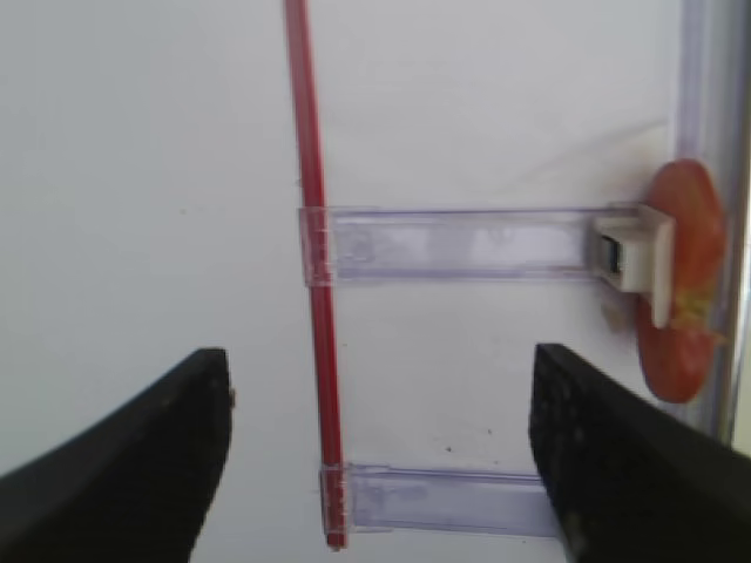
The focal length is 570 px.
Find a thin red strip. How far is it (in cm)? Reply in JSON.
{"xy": [298, 32], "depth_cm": 25.5}
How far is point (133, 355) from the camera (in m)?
0.31
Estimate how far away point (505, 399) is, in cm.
28.8
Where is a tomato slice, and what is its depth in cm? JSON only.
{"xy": [676, 352], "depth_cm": 21.7}
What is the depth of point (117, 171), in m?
0.28
